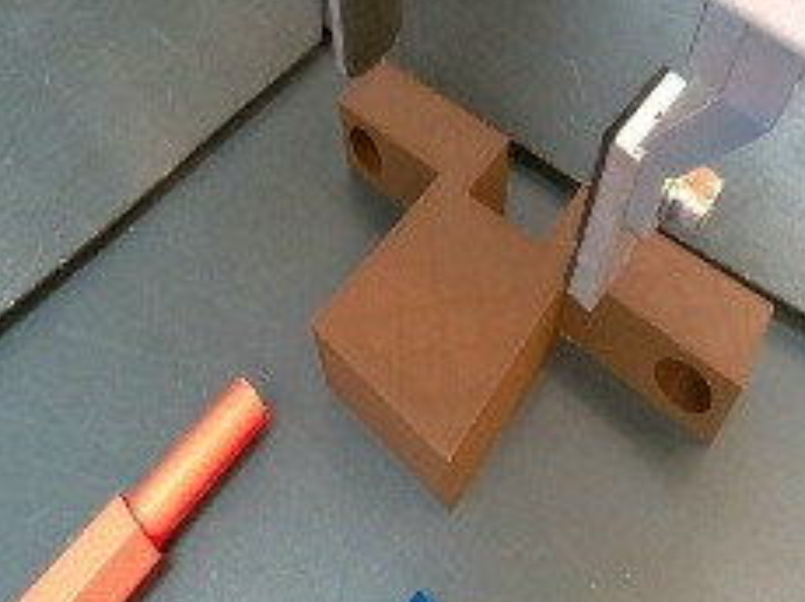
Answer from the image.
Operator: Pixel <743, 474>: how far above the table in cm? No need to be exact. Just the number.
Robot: 0
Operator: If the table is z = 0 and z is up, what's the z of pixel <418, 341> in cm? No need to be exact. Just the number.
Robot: 3
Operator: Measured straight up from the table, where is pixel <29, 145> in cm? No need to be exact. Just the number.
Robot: 4
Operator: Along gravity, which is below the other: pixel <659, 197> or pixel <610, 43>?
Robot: pixel <610, 43>
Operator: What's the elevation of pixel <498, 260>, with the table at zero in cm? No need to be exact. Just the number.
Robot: 3
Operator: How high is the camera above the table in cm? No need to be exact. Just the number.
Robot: 18
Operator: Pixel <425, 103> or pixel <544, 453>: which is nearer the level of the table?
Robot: pixel <544, 453>
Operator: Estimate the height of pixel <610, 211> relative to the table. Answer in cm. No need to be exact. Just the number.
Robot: 9
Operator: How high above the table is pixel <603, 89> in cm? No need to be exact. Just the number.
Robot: 3
